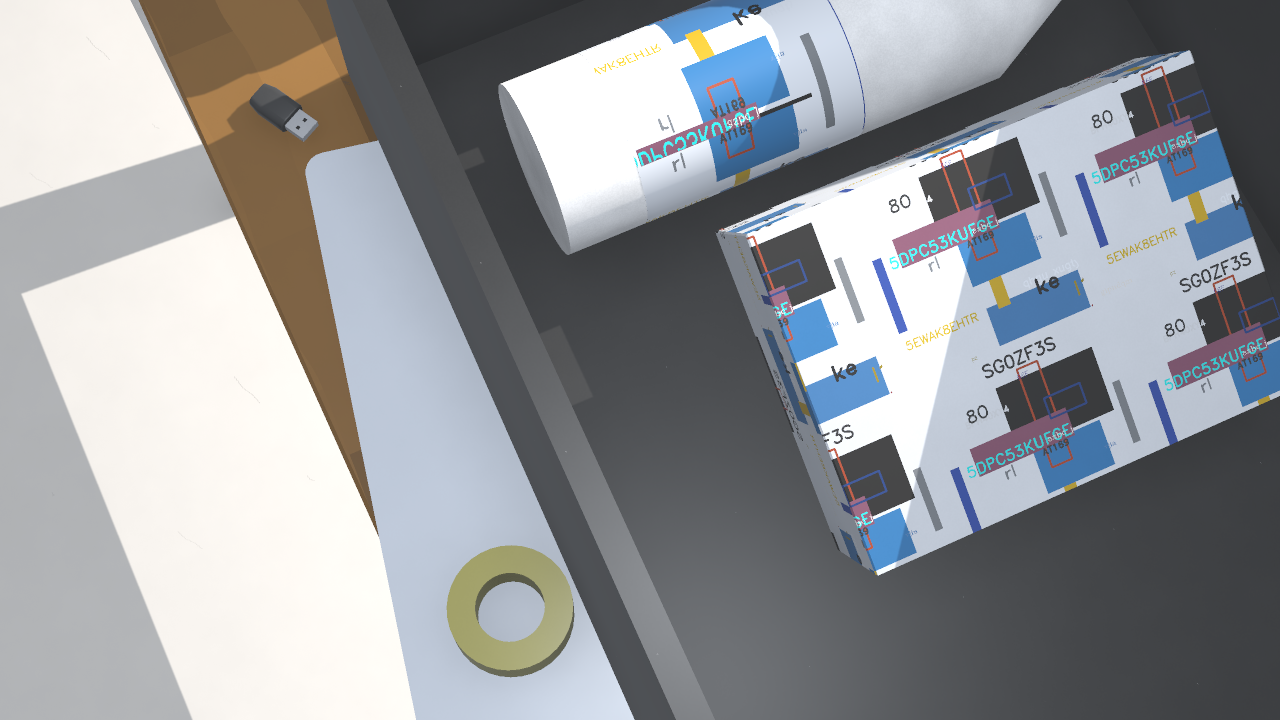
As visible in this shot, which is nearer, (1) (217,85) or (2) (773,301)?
(2) (773,301)

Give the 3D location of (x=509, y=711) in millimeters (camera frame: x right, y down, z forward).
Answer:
(-60, 162, 865)

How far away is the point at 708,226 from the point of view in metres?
0.942

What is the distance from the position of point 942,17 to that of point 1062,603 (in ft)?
0.924

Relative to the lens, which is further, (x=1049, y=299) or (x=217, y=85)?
(x=217, y=85)

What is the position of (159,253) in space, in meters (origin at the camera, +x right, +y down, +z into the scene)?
(-0.414, -0.092, 1.619)

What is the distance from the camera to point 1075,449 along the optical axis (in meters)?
0.842

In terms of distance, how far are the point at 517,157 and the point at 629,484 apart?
181 mm

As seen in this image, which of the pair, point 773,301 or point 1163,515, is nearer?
point 773,301

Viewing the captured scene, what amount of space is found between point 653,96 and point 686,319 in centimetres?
11.8

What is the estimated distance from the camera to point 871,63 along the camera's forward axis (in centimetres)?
88.5

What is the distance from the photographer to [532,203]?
0.945 meters

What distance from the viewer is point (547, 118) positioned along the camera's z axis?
0.864 m

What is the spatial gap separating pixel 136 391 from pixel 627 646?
3.132ft

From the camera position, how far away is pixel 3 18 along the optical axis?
5.553 feet

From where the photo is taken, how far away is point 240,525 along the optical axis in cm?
154.1

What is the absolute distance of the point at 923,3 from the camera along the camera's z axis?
34.90 inches
